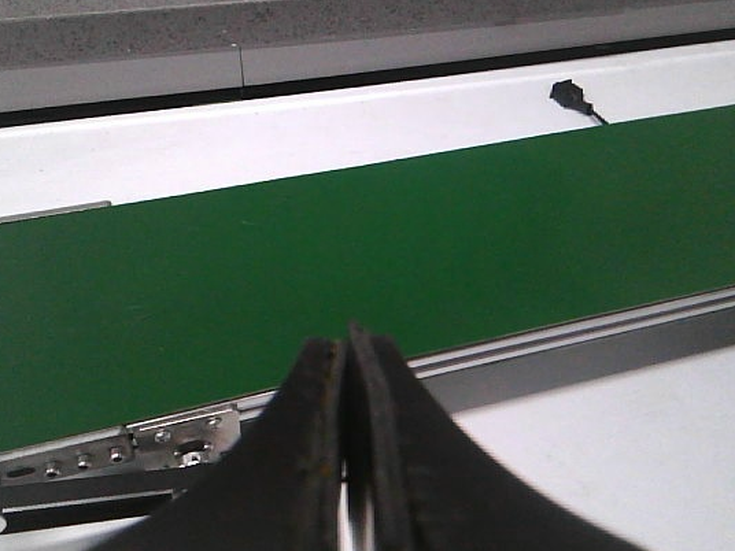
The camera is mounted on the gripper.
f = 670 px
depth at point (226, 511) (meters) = 0.067
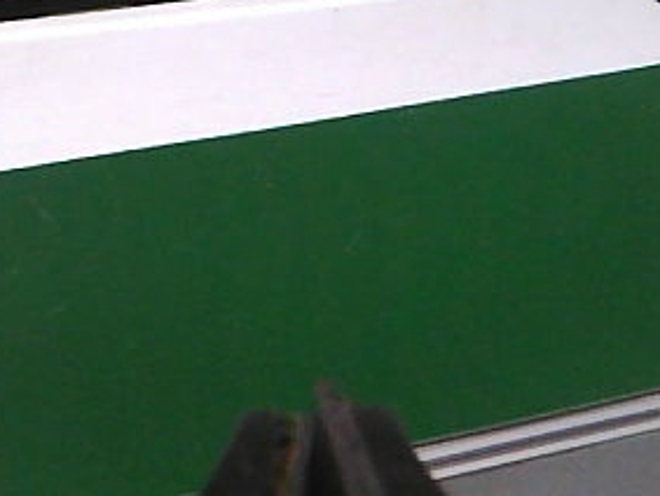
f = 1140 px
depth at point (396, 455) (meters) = 0.106
